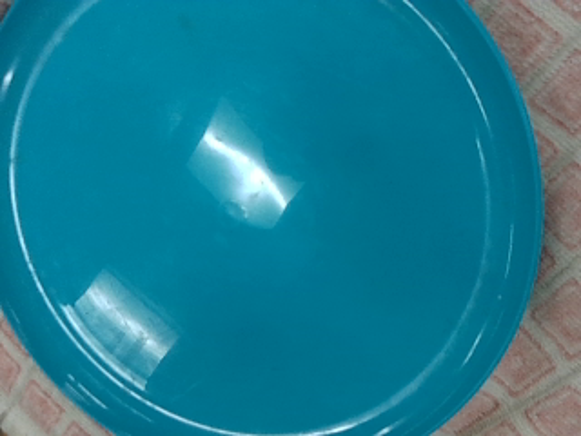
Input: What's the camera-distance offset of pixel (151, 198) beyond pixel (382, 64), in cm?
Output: The additional distance from the camera to pixel (151, 198), beyond pixel (382, 64), is 2.5 centimeters.
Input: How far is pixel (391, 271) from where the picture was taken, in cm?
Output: Measured from the camera, pixel (391, 271) is 16.3 centimeters away.
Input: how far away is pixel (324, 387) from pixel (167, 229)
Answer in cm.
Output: From pixel (167, 229) to pixel (324, 387) it is 7.1 centimeters.
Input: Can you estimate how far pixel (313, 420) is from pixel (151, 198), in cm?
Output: The 3D distance between pixel (151, 198) and pixel (313, 420) comes to 8.8 centimeters.
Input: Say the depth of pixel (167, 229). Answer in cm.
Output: From where the picture was taken, pixel (167, 229) is about 17.8 centimeters away.
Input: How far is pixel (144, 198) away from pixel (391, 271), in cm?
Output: The real-world distance between pixel (144, 198) and pixel (391, 271) is approximately 8.1 centimeters.
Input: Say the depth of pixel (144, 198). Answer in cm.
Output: From where the picture was taken, pixel (144, 198) is about 17.7 centimeters away.
